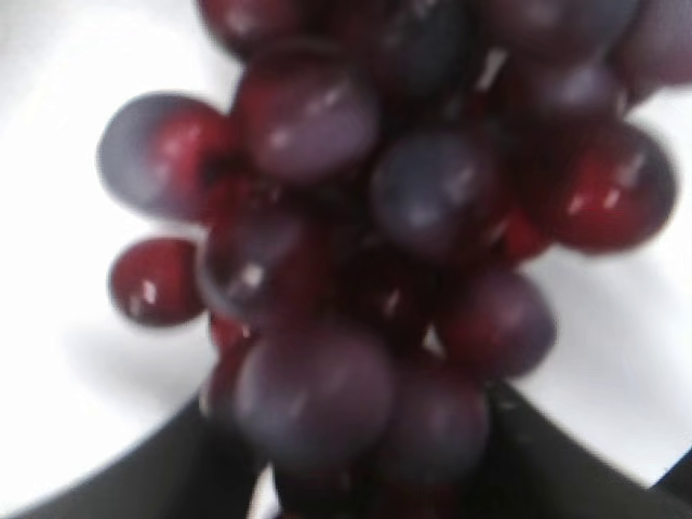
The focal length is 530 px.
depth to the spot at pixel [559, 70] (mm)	79
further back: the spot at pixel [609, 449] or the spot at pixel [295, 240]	spot at pixel [609, 449]
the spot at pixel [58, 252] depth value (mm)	120
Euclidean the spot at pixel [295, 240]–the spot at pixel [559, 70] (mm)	47
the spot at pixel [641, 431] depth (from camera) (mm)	146
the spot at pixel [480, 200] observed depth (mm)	75
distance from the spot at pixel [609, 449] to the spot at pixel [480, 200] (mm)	109
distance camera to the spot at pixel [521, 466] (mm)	74
